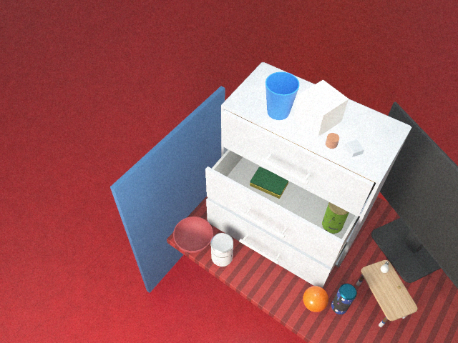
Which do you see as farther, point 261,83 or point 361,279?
point 361,279

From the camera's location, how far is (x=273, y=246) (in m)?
1.478

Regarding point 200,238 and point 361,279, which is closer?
point 361,279

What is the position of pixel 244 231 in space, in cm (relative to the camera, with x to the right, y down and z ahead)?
(5.2, 20.0, 151.9)

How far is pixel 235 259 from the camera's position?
156.7cm

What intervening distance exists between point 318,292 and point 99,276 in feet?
4.507

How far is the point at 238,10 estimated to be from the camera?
12.514 feet

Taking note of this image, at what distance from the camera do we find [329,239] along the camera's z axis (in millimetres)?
1261

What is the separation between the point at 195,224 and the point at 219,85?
183.2cm

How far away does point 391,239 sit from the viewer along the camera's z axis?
1.609 m

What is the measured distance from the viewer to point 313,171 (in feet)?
4.091

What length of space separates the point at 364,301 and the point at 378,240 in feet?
0.776

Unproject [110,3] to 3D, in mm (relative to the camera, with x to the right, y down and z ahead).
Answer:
(-1007, -1427, 3849)

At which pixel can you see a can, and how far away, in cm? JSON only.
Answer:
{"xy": [334, 219], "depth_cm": 135.9}

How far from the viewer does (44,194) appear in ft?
8.828

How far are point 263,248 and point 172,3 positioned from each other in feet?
9.658

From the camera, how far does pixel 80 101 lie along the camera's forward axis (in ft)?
10.358

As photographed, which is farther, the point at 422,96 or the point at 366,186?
the point at 422,96
